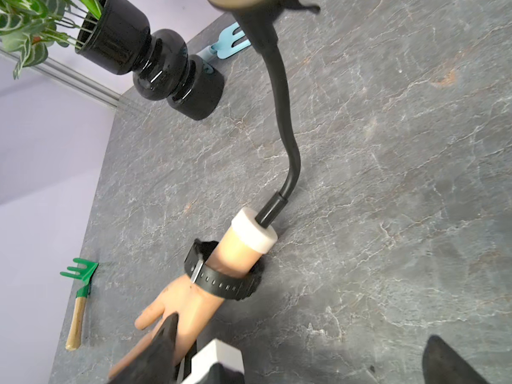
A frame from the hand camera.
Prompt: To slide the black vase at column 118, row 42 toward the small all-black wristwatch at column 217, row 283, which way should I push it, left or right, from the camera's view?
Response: Right.

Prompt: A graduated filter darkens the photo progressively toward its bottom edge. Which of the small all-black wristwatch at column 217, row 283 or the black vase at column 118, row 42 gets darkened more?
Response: The small all-black wristwatch.

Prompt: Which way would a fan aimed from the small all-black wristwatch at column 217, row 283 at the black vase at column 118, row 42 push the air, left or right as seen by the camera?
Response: Left.

